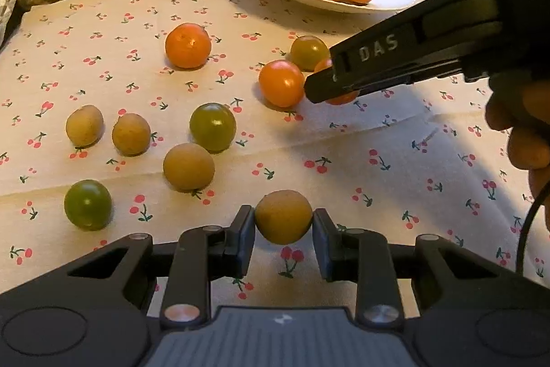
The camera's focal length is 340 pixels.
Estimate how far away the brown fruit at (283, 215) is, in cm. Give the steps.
Physical size ≈ 2.4 cm
Edge pixels: (283, 190), (283, 245)
Size in pixels = 245 - 190 = 55 px
Distance = focal length · physical size / size in pixels = 340 · 2.4 / 55 = 14.8 cm
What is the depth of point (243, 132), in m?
0.223
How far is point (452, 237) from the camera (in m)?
0.179
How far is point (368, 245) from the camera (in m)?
0.092
